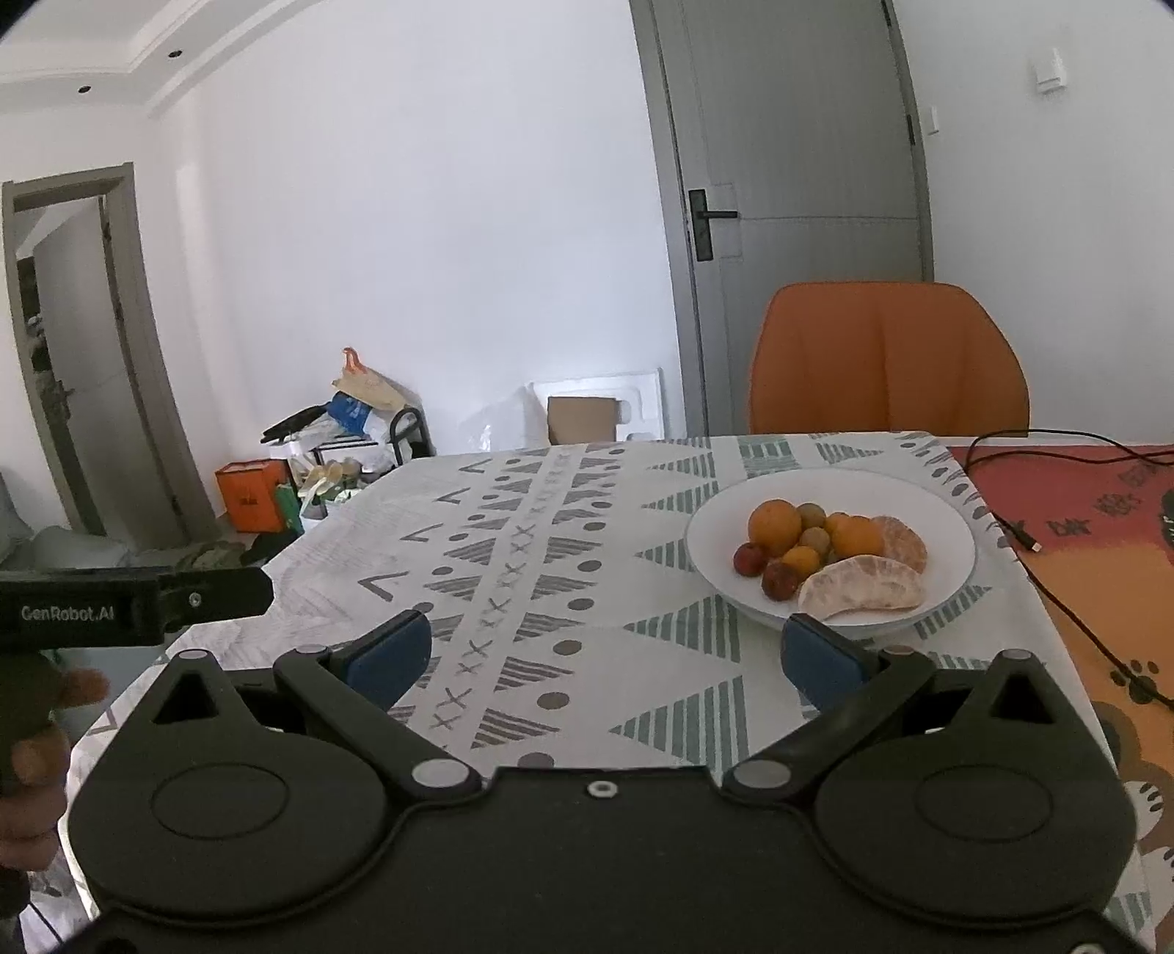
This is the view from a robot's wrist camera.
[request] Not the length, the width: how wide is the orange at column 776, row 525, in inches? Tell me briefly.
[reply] The orange at column 776, row 525 measures 1.5 inches across.
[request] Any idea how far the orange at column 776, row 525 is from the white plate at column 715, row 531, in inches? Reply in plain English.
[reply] Straight-line distance, the orange at column 776, row 525 to the white plate at column 715, row 531: 1.8 inches.
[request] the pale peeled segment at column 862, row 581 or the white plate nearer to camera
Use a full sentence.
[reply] Comparing the pale peeled segment at column 862, row 581 with the white plate, the nearer to the camera is the pale peeled segment.
